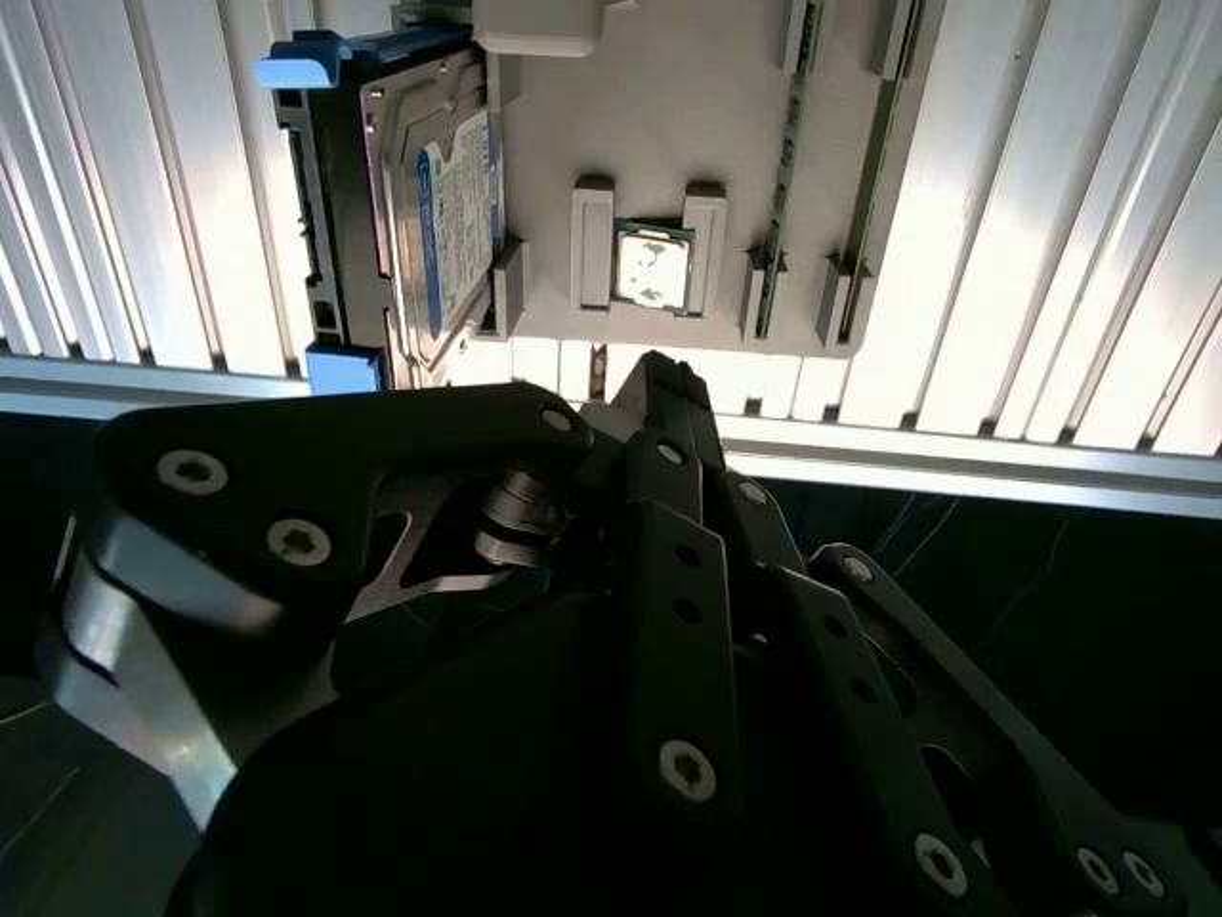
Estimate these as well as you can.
[INFO] the small chip physical width (cm): 3
[INFO] which nearer the disk or the grey holder: disk
[INFO] the ribbed counter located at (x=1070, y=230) depth from viewpoint (cm): 33
